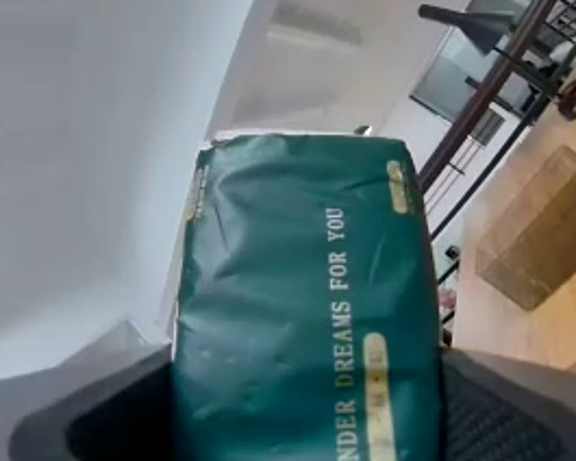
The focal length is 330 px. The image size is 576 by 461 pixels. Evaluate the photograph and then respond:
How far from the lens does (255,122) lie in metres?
5.047

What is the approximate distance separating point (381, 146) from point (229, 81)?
1.901 meters

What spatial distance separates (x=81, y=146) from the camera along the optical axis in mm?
2810

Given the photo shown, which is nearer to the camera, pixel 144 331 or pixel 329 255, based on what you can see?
pixel 329 255

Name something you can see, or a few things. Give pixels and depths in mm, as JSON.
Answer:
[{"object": "tissue pack", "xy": [303, 307], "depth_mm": 85}]

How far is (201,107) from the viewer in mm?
1902

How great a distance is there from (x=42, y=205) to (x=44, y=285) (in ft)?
2.790

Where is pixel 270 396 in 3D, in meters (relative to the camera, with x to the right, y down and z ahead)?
(-0.004, 0.040, 0.076)

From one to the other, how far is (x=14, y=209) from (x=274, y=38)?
373.3cm

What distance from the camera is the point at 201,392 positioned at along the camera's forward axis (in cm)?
7.8

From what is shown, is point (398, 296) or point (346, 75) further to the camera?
point (346, 75)

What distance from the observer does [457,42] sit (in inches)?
215.61

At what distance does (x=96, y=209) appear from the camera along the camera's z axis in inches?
125.47

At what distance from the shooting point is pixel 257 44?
5.616ft

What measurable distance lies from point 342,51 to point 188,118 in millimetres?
4775

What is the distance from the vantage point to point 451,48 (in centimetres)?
561.7

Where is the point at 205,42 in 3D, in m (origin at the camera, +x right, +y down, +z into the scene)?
(-0.496, -1.087, 1.717)

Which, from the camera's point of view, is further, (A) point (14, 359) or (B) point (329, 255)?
(A) point (14, 359)
